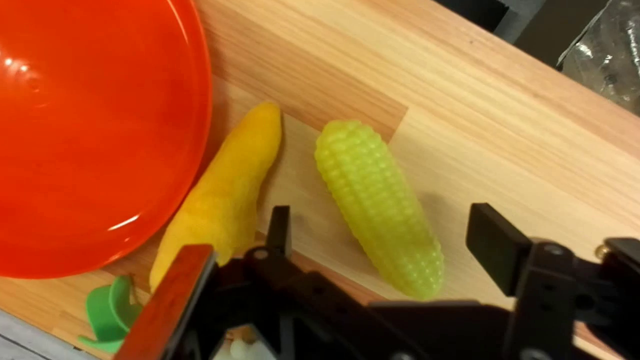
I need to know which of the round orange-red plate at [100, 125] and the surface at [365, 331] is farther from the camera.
the round orange-red plate at [100, 125]

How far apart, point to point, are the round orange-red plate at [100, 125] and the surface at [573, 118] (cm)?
23.5 cm

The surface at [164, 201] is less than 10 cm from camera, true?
nope

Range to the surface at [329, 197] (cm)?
19.3 cm

